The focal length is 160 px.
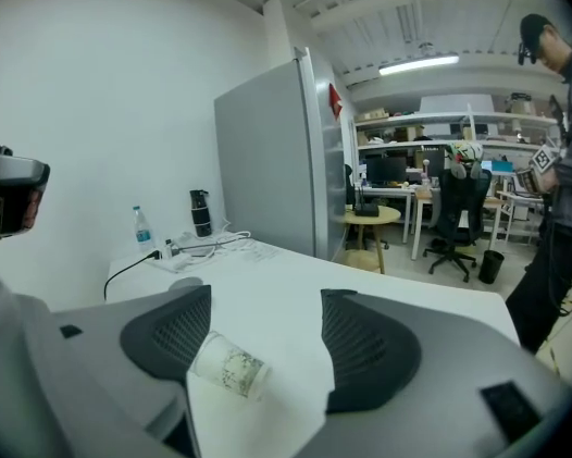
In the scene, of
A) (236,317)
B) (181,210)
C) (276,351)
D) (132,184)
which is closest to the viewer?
(276,351)

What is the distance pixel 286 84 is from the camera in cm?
49.9

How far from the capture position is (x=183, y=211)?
30.34 inches

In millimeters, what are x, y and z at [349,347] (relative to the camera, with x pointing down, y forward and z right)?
(58, 72, 32)

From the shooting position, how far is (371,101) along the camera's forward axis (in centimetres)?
259.6

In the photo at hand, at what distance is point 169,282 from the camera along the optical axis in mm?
439

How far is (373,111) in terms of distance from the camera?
2243 mm

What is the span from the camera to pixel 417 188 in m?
1.967

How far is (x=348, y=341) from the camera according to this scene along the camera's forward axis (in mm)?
73

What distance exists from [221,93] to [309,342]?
1.262 metres

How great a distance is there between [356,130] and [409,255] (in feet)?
7.187

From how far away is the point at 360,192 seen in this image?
2451mm

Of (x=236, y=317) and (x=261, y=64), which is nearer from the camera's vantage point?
(x=236, y=317)

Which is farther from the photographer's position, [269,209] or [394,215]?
[394,215]

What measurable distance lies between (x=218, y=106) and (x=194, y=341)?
968 mm

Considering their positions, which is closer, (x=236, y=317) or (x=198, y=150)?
(x=236, y=317)

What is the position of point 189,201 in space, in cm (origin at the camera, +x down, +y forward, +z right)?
(-14.0, 79.1, -51.7)

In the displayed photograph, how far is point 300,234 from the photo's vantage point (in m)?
0.687

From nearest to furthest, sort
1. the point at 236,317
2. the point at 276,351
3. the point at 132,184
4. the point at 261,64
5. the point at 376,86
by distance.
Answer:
the point at 276,351 < the point at 236,317 < the point at 132,184 < the point at 261,64 < the point at 376,86

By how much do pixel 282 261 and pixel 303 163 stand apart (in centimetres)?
36.1

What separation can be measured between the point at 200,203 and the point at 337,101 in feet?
2.772

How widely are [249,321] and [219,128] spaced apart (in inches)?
33.88

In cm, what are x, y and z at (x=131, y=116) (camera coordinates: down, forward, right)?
(-51.2, 46.3, -71.2)
